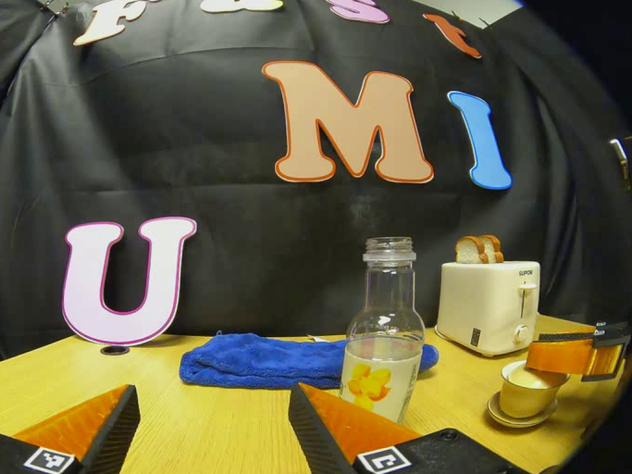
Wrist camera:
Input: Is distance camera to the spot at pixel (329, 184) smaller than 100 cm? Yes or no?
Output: Yes.
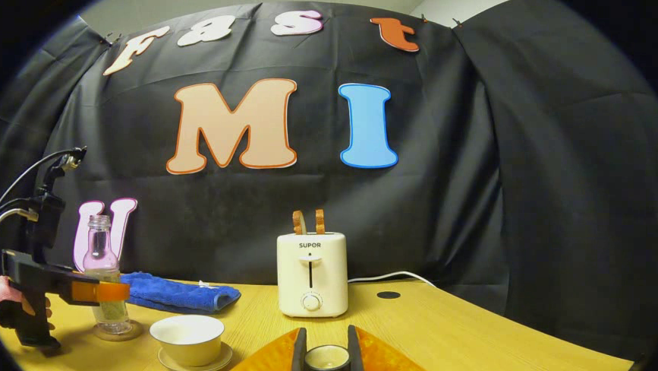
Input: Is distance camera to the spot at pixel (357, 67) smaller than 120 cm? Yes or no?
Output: Yes.
